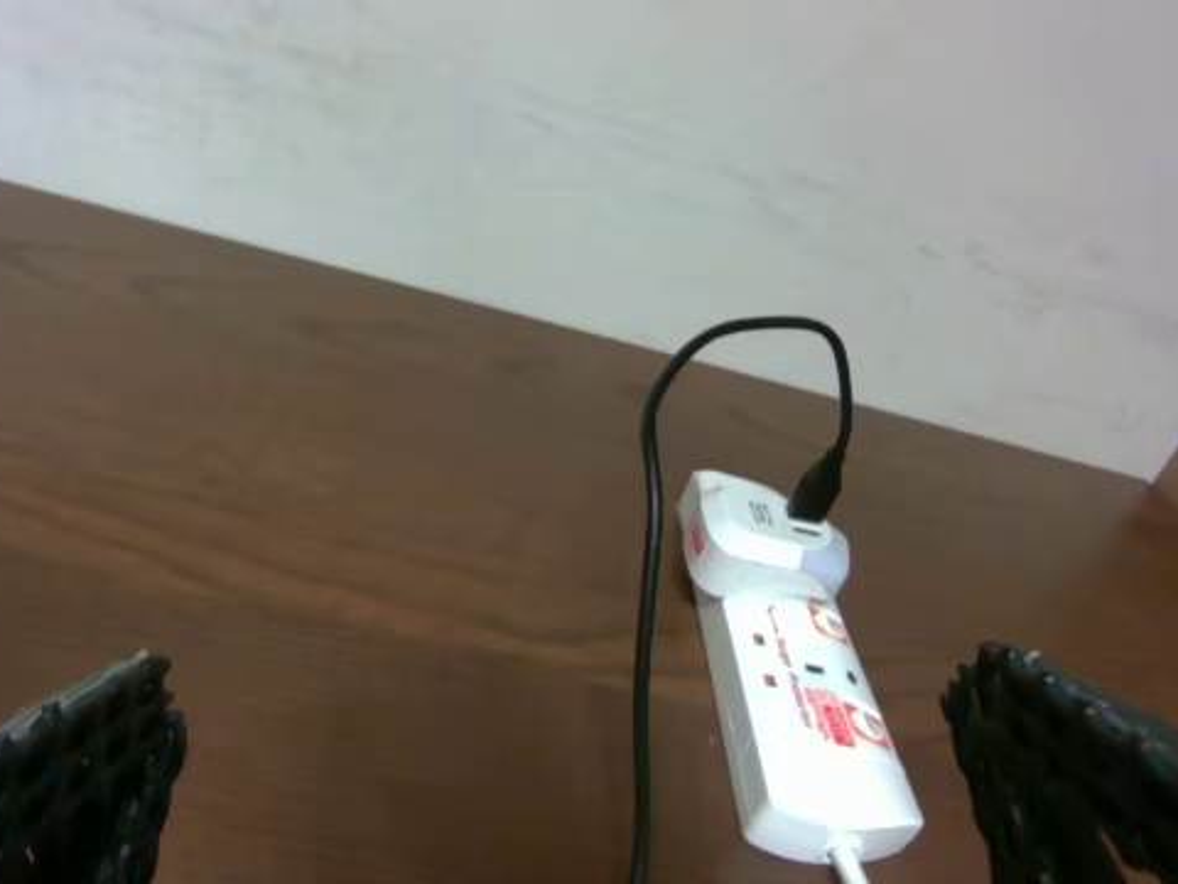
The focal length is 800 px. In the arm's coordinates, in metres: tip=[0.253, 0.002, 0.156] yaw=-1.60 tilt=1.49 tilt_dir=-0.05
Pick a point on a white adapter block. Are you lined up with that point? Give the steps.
White adapter block: pixel (749, 529)
Spot straight below the gripper: below the image
Gap right in the image ≈ 0.116 m
Gap up in the image ≈ 0.219 m
Image right, in the arm's axes = (cos(yaw), sin(yaw)) = (cos(-1.60), sin(-1.60)) = (-0.029, -1.000)
Image up, in the arm's axes = (-sin(yaw), cos(yaw)) = (1.000, -0.029)
Move = gap right × image right + gap up × image up = 0.116 × (-0.029, -1.000) + 0.219 × (1.000, -0.029) = (0.216, -0.122) m
New position = tip + move = (0.253, 0.002) + (0.216, -0.122) = (0.469, -0.120) m
Length of the move = √(0.216² + (-0.122)²) = 0.248 m
Lined up (within 0.02 m)? 0.248 ≥ 0.02, so no
